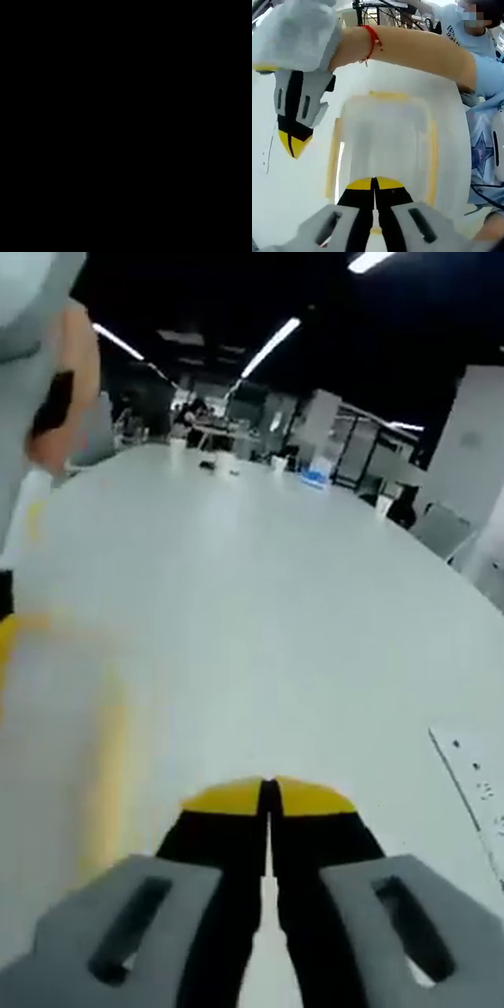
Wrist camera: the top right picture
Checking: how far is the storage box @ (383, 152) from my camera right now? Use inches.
8.2 in
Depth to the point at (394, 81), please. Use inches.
10.5 in
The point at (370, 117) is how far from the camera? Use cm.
23.5 cm
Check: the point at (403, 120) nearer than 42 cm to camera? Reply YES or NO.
YES
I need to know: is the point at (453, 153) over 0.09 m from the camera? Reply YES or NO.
YES
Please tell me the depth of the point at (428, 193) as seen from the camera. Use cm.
17.4 cm
